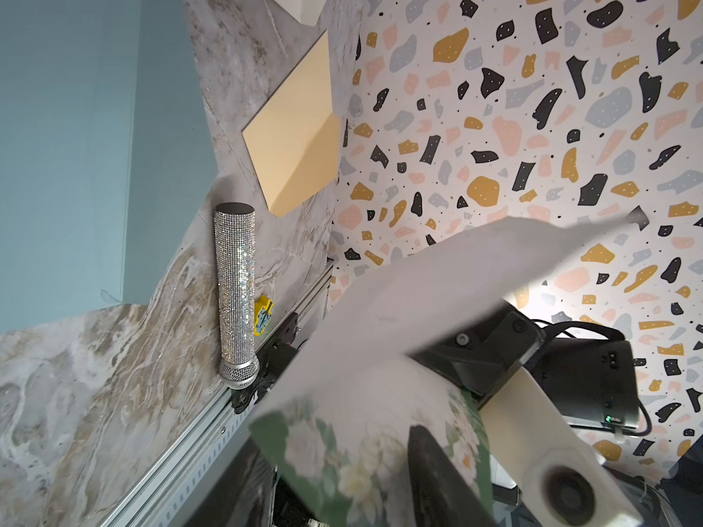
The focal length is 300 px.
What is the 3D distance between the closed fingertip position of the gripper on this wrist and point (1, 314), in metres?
0.203

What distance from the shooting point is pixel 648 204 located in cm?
55.5

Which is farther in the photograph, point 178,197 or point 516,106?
point 516,106

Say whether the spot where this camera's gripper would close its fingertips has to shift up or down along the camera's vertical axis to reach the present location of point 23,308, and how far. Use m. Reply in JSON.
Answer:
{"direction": "up", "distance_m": 0.029}

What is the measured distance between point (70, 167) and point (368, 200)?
22.19 inches

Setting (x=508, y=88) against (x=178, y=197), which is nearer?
(x=178, y=197)

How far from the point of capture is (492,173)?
0.602m

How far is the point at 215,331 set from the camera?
35.5cm

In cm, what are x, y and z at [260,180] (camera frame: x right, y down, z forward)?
(-11.0, -9.2, 35.2)

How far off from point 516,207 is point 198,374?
62.6 centimetres

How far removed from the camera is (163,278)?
25.5cm

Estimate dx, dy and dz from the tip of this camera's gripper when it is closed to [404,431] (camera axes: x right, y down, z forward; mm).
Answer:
(20, -4, -1)

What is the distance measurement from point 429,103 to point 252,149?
402mm

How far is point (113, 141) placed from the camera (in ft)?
0.614

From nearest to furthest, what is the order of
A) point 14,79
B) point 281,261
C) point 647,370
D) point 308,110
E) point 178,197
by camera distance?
point 14,79 → point 178,197 → point 308,110 → point 281,261 → point 647,370

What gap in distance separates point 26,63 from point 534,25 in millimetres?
636

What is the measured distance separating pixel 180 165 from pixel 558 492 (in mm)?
316

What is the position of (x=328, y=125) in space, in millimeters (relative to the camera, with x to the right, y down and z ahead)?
(-39, -212, 495)

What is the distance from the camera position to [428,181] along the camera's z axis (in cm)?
63.9

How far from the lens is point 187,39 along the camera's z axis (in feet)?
0.714

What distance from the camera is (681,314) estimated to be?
23.99 inches

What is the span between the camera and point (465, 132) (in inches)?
23.08

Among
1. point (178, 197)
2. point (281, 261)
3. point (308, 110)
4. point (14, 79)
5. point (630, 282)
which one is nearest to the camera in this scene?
point (14, 79)

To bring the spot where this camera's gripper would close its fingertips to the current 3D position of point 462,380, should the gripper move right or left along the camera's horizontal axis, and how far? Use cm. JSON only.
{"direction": "right", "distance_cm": 6.2}

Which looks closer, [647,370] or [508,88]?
[508,88]

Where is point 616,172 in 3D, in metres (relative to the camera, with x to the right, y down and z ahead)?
(0.470, -0.151, 0.549)

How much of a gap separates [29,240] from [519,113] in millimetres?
665
